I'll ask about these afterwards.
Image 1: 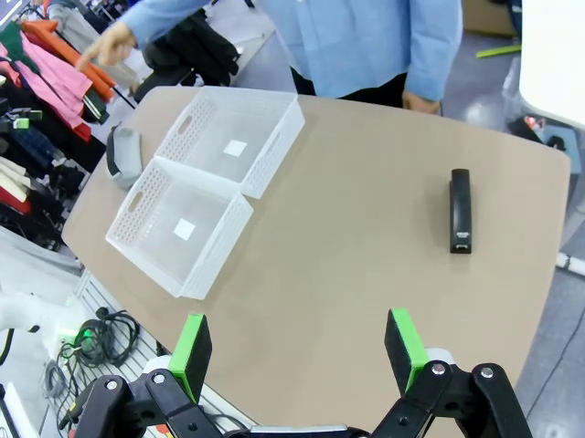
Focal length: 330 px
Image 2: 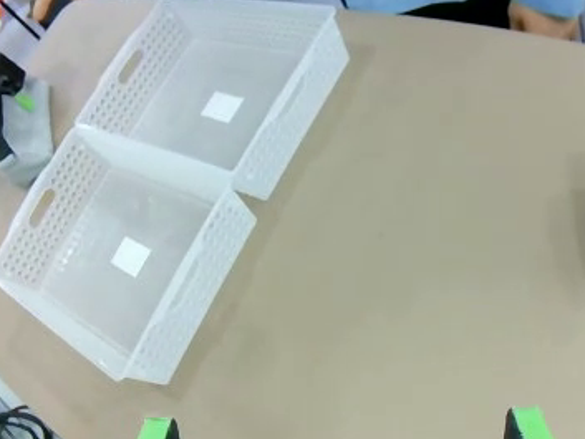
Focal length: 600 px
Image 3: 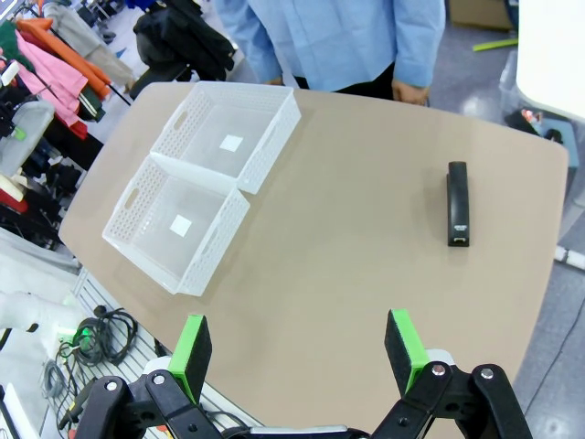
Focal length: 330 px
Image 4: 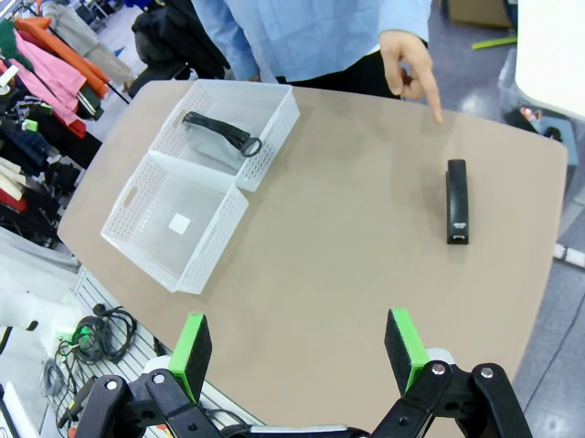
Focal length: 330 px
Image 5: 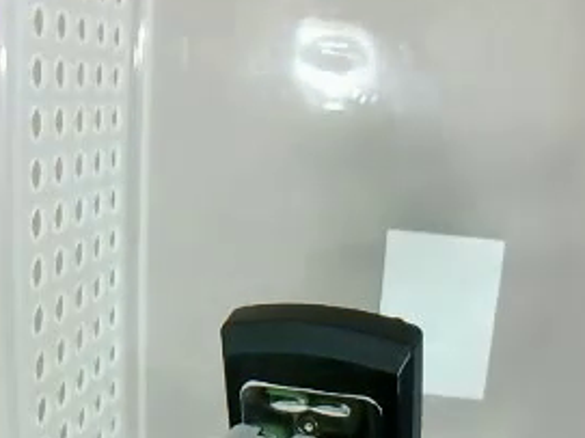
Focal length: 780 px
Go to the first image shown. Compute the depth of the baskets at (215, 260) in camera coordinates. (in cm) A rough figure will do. 56 centimeters
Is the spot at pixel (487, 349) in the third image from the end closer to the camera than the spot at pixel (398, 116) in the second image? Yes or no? Yes
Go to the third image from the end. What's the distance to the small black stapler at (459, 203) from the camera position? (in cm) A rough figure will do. 42 centimeters
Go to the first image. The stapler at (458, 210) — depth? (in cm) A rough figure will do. 42 centimeters
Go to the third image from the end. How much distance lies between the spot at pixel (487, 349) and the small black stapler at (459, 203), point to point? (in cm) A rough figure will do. 20 centimeters
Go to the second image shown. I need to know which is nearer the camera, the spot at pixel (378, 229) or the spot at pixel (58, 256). The spot at pixel (378, 229)
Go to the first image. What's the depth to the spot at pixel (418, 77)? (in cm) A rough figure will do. 55 centimeters
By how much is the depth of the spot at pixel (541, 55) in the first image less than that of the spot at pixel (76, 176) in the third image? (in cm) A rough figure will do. 224 centimeters
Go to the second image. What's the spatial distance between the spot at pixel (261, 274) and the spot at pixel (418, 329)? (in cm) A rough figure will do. 17 centimeters
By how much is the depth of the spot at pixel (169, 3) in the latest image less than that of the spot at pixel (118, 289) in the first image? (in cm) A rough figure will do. 45 centimeters
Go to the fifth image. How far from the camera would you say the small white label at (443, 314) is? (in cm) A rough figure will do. 23 centimeters
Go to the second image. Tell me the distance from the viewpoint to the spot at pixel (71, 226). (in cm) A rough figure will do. 74 centimeters
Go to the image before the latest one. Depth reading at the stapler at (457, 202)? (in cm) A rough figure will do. 42 centimeters
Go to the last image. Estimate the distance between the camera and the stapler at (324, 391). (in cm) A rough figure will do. 12 centimeters
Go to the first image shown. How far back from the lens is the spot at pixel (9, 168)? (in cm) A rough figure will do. 136 centimeters
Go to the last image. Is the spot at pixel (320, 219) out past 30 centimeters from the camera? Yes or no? No
